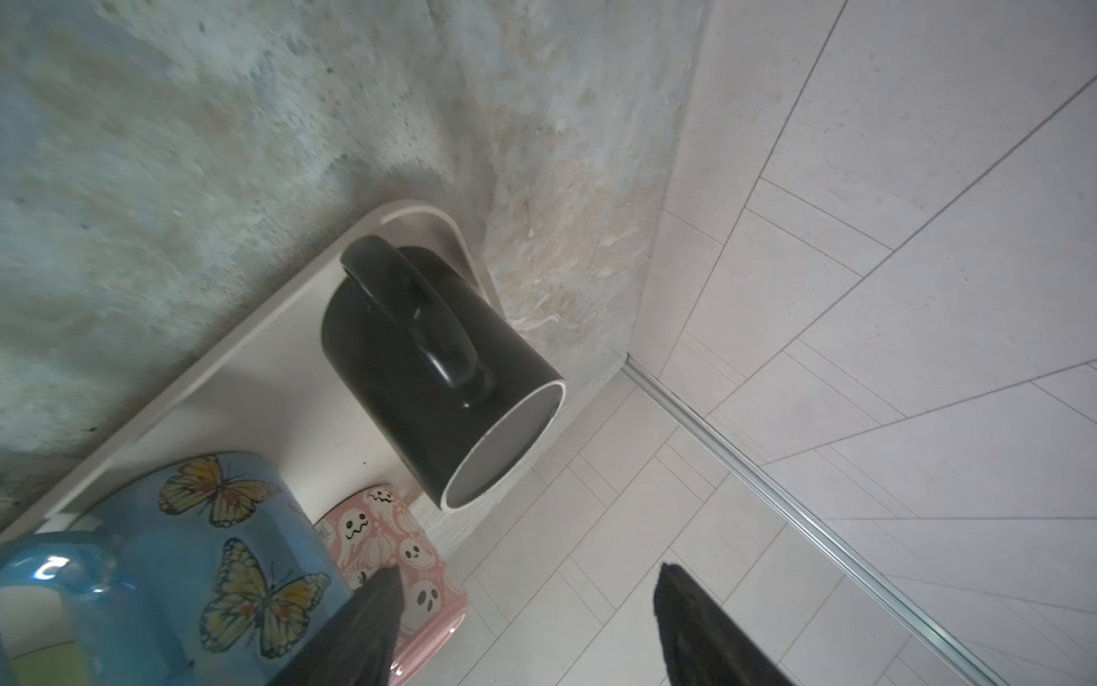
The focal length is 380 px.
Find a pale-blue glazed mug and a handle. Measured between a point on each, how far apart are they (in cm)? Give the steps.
Pale-blue glazed mug: at (196, 579), depth ≈ 14.7 cm
Handle: at (383, 272), depth ≈ 12.4 cm
Offset across the image ≈ 13.2 cm
Depth offset = 14.7 − 12.4 = 2.3 cm
Total distance = √(offset across the image² + depth offset²) = √(13.2² + 2.3²) = 13.4 cm
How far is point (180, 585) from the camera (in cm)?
14.4
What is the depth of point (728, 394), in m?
0.685
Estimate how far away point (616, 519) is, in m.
0.820
